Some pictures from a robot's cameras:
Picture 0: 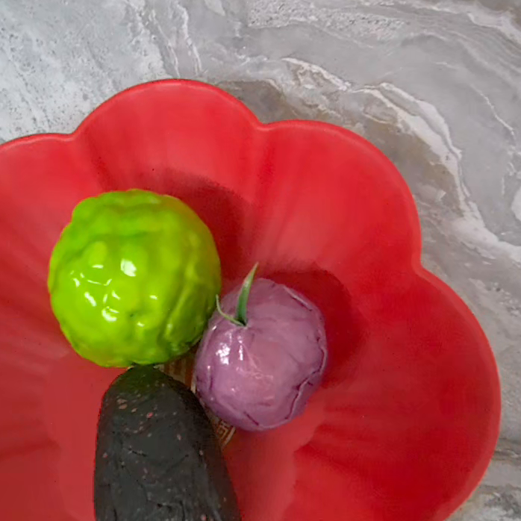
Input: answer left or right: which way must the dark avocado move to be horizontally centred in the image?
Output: Right.
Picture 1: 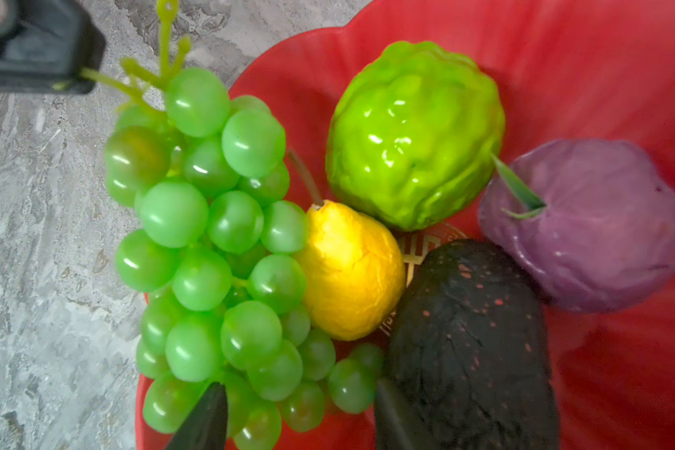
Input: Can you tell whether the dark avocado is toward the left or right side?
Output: Right.
